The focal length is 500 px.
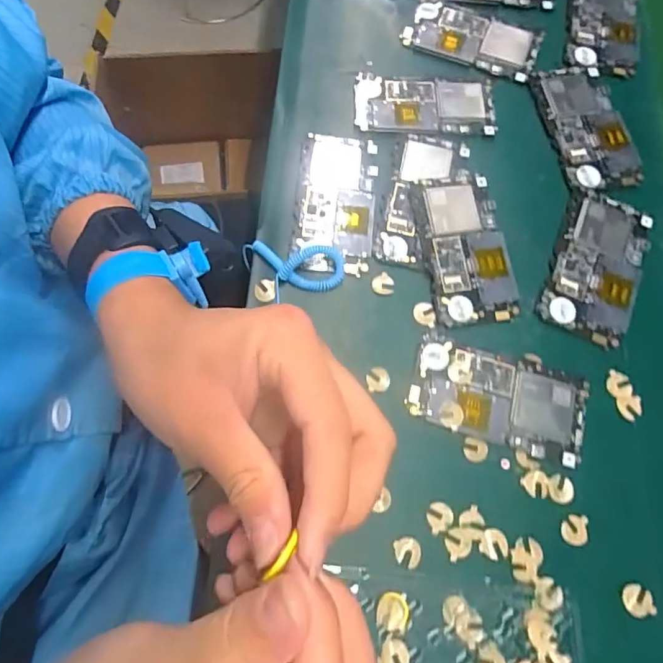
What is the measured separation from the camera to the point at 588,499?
0.400 m

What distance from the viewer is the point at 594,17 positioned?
1.588ft

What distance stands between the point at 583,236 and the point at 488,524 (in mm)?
239

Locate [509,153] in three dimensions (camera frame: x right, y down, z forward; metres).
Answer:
(0.156, -0.160, 0.445)

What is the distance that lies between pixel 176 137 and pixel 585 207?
780mm

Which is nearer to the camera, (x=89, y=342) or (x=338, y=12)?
(x=89, y=342)

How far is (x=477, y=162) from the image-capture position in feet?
1.443

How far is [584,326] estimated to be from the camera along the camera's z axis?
422 mm

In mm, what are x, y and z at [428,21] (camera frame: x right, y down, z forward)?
(96, -308, 466)

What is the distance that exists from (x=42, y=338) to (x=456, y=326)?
0.969ft

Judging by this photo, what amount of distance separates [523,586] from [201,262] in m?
0.304

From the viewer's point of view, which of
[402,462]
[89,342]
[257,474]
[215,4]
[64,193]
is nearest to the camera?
[257,474]

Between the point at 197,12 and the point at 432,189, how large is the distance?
4.075ft

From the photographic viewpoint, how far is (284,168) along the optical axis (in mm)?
422

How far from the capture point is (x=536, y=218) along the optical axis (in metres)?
0.435

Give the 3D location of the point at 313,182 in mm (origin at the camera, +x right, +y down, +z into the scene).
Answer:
(-16, -131, 418)

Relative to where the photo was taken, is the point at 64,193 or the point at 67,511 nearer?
the point at 64,193

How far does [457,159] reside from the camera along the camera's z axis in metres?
0.438

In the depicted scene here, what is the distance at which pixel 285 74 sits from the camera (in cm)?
44.3

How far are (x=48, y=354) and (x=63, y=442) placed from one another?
69mm

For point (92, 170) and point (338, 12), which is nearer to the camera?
point (92, 170)

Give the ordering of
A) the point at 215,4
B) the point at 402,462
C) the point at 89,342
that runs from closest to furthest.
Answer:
the point at 89,342 < the point at 402,462 < the point at 215,4

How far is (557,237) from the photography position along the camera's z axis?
434 mm
